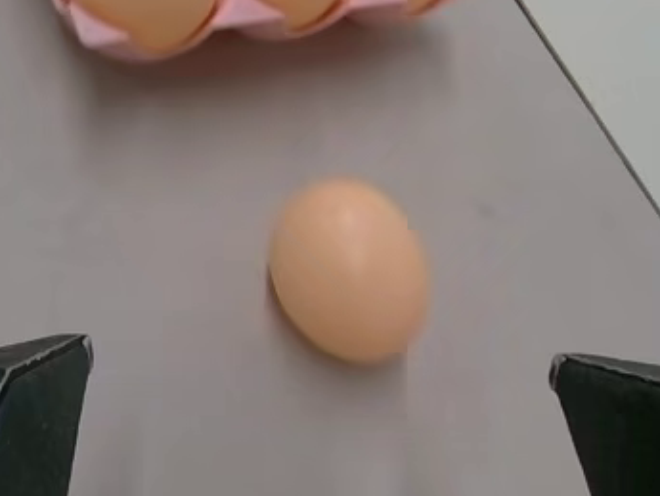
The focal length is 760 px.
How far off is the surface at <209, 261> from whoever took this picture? Around 196 millimetres.
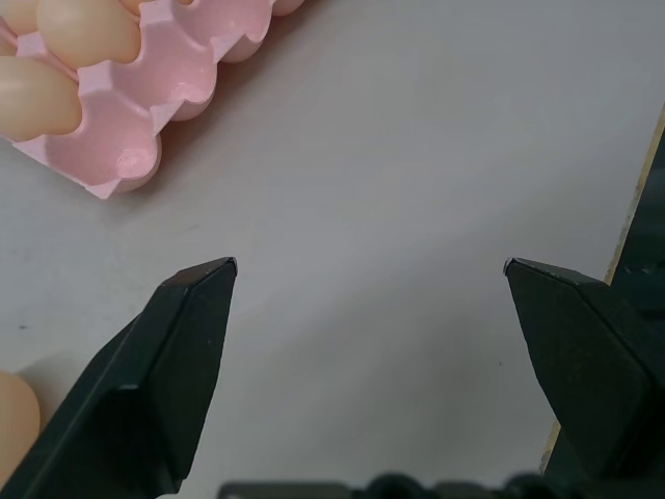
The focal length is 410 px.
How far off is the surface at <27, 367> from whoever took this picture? Around 164 millimetres.
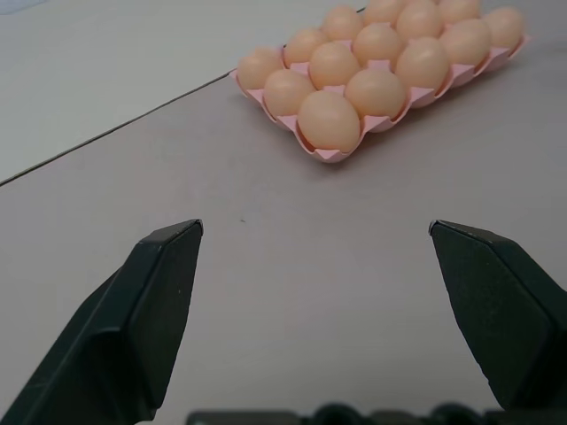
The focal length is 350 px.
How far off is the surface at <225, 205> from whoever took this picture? Around 237 millimetres.
